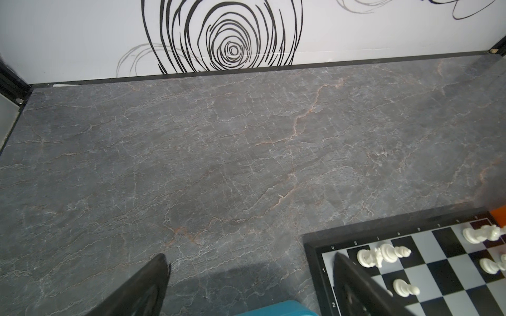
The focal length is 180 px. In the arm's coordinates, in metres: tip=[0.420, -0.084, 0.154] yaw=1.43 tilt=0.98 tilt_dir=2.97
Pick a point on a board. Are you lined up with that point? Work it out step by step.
Board: at (459, 290)
Spot straight below the gripper: (244, 266)
Error right in the picture ≈ 0.255 m
Error up in the picture ≈ -0.026 m
Picture right, in the arm's axes = (cos(yaw), sin(yaw)) = (cos(1.43), sin(1.43)) = (0.140, 0.990)
Picture up, in the arm's axes = (-sin(yaw), cos(yaw)) = (-0.990, 0.140)
Move = error right × picture right + error up × picture up = 0.255 × (0.140, 0.990) + (-0.026) × (-0.990, 0.140) = (0.061, 0.249) m
New position = tip + move = (0.420, -0.084) + (0.061, 0.249) = (0.481, 0.165) m
Distance to move = √(0.061² + 0.249²) = 0.256 m
Lined up (within 0.02 m)? 0.256 ≥ 0.02, so no
